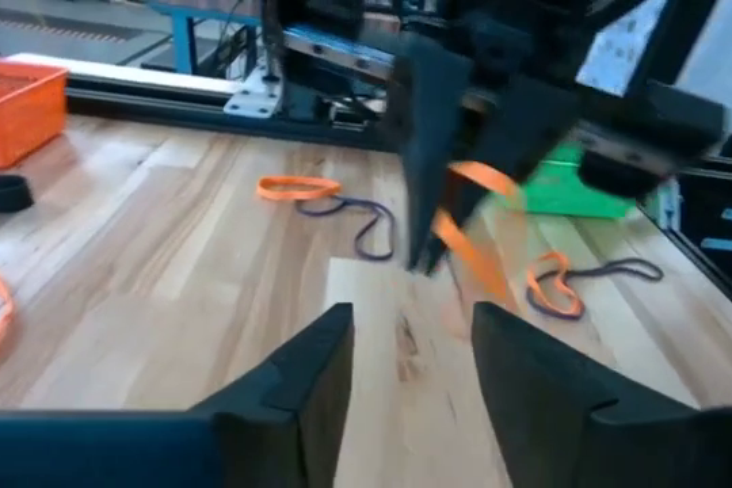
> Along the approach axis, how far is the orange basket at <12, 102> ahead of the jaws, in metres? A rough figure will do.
0.26m
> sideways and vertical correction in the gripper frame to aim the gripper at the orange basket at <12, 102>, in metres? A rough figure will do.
left by 0.30m / up by 0.05m
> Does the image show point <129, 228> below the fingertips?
no
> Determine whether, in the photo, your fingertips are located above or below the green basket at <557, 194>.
below
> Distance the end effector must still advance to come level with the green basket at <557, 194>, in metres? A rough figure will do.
0.30m
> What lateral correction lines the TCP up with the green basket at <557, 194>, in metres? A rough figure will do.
right by 0.15m
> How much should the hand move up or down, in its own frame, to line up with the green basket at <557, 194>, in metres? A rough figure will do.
down by 0.04m
